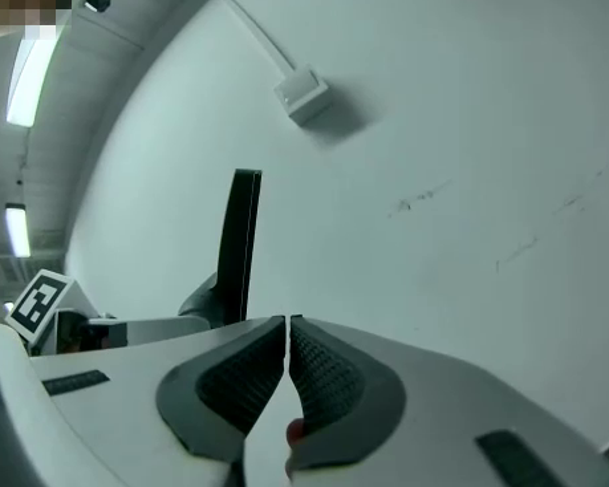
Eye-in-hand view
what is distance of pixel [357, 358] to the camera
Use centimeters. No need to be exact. ~7 centimeters
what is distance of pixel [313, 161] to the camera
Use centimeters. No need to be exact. ~34 centimeters
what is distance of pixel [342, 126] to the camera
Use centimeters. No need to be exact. ~32 centimeters
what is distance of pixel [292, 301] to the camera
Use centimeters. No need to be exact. ~39 centimeters
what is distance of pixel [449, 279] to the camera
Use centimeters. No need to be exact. ~28 centimeters
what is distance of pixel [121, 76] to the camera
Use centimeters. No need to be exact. ~75 centimeters
